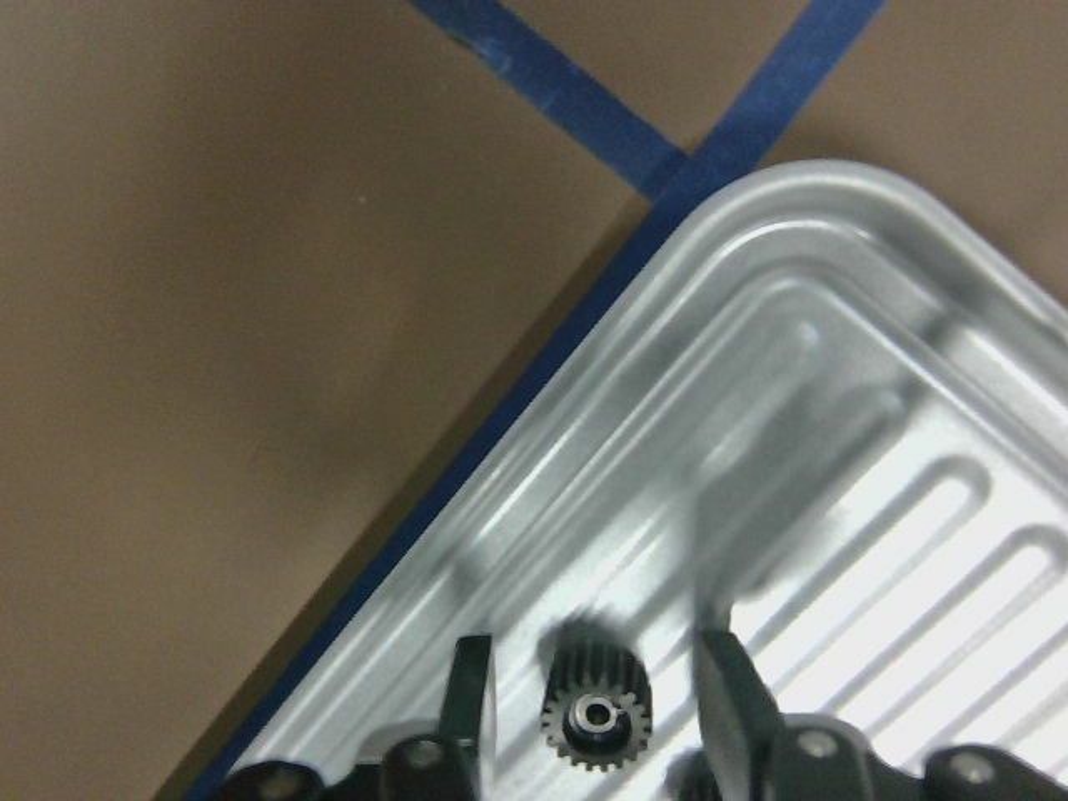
1. Determine the physical width of the gear. Give it in centimetres. Number only.
2.0
2. What is the distance between the camera and the gear, in centimetres? Number only.
14.6
